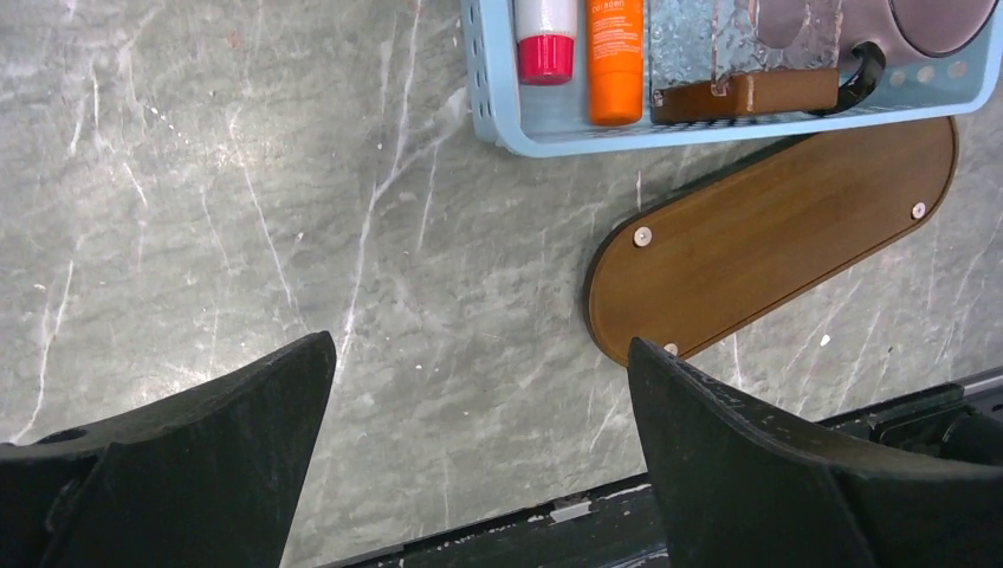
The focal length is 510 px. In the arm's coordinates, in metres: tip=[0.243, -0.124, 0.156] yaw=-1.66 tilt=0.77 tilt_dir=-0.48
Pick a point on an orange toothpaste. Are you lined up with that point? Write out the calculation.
Orange toothpaste: pixel (618, 62)
Going straight down, the gripper lands at: (398, 272)
Error right in the picture ≈ 0.109 m
Error up in the picture ≈ 0.111 m
Picture right, in the arm's axes = (cos(yaw), sin(yaw)) = (cos(-1.66), sin(-1.66)) = (-0.089, -0.996)
Picture up, in the arm's axes = (-sin(yaw), cos(yaw)) = (0.996, -0.089)
Move = error right × picture right + error up × picture up = 0.109 × (-0.089, -0.996) + 0.111 × (0.996, -0.089) = (0.101, -0.118) m
Target = tip + move = (0.243, -0.124) + (0.101, -0.118) = (0.344, -0.242) m
Distance to move = √(0.101² + (-0.118)²) = 0.155 m
Lined up (within 0.02 m)? 0.155 ≥ 0.02, so no
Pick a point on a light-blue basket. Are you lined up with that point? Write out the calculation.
Light-blue basket: pixel (537, 105)
Going straight down, the gripper lands at: (398, 272)
Error right in the picture ≈ 0.078 m
Error up in the picture ≈ 0.092 m
Picture right, in the arm's axes = (cos(yaw), sin(yaw)) = (cos(-1.66), sin(-1.66)) = (-0.089, -0.996)
Picture up, in the arm's axes = (-sin(yaw), cos(yaw)) = (0.996, -0.089)
Move = error right × picture right + error up × picture up = 0.078 × (-0.089, -0.996) + 0.092 × (0.996, -0.089) = (0.085, -0.086) m
Target = tip + move = (0.243, -0.124) + (0.085, -0.086) = (0.328, -0.210) m
Distance to move = √(0.085² + (-0.086)²) = 0.121 m
Lined up (within 0.02 m)? 0.121 ≥ 0.02, so no
